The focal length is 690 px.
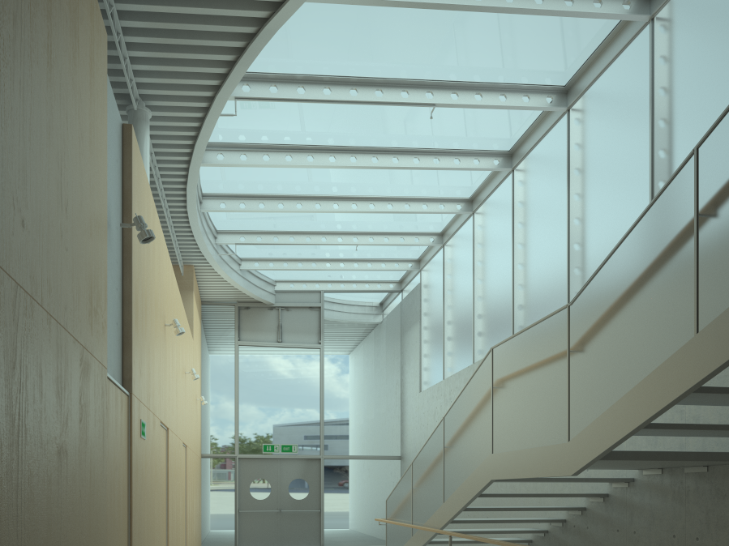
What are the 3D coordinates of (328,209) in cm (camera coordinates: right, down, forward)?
(-58, -97, 1209)

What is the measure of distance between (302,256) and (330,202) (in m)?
3.18

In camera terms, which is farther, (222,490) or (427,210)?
(222,490)

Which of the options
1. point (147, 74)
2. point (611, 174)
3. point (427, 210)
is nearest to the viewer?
point (147, 74)

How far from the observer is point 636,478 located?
655 cm

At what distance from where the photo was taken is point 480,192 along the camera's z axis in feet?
40.1

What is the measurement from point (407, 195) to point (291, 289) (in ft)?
17.8

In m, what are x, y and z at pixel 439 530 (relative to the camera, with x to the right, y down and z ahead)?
(0.84, 2.78, 7.27)

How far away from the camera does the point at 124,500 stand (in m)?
4.85

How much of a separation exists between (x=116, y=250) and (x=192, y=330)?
26.7 ft

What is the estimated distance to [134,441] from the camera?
5.25 meters

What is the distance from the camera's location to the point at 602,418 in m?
4.44

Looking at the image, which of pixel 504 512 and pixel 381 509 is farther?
pixel 381 509

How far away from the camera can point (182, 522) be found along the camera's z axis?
33.0ft

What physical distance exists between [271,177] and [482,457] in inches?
244

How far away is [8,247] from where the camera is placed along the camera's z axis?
256 cm

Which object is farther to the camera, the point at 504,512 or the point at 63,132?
the point at 504,512

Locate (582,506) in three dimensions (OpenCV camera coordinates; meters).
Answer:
(2.51, 2.58, 7.49)

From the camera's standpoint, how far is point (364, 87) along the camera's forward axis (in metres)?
8.90

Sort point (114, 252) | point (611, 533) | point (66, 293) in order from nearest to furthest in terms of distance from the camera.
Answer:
point (66, 293), point (114, 252), point (611, 533)

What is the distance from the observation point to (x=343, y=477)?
15.8m

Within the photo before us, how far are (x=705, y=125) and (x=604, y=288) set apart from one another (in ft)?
8.71

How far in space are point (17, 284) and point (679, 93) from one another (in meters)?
6.25
